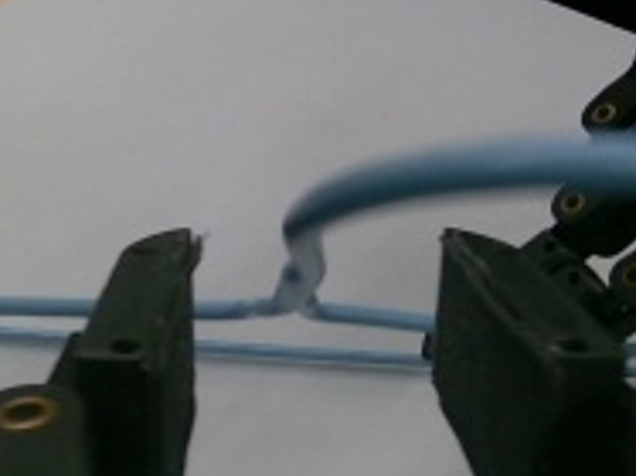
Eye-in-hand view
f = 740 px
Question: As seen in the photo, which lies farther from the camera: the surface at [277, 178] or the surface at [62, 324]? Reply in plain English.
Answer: The surface at [277, 178] is further away.

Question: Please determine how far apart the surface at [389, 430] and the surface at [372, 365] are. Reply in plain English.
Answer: Around 2.5 centimetres.

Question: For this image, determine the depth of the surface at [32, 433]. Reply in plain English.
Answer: I'd estimate 6.6 centimetres.

